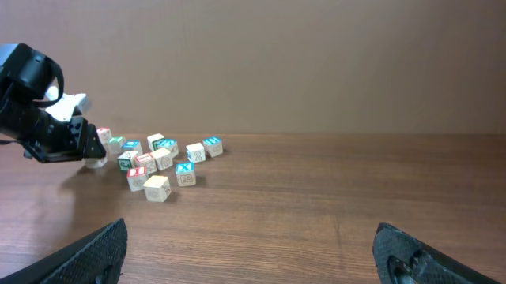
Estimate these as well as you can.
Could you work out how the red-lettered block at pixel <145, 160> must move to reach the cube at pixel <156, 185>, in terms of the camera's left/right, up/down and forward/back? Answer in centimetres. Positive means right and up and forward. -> (+5, -3, -7)
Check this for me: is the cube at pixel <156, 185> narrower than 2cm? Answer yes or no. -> no
